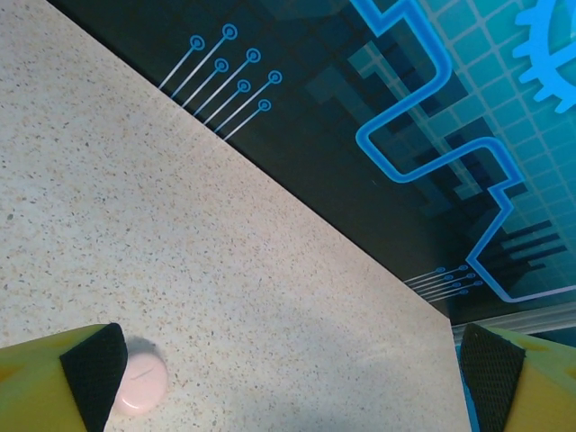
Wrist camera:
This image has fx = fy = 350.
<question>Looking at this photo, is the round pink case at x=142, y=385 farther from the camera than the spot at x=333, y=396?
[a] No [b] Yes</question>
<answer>[a] No</answer>
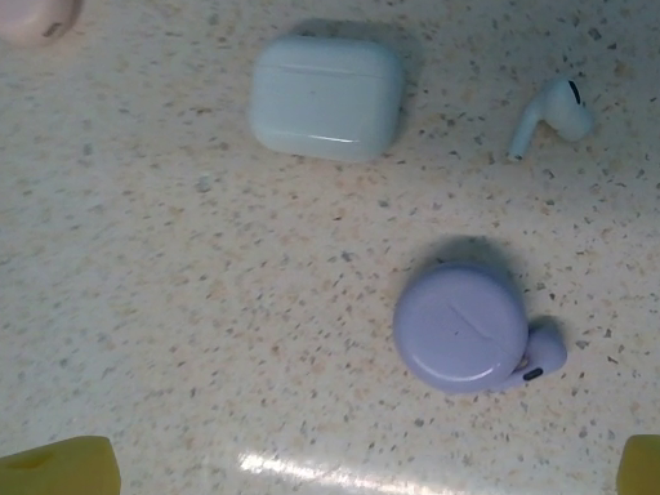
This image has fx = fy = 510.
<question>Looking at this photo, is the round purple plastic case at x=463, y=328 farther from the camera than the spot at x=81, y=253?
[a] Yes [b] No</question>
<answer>[b] No</answer>
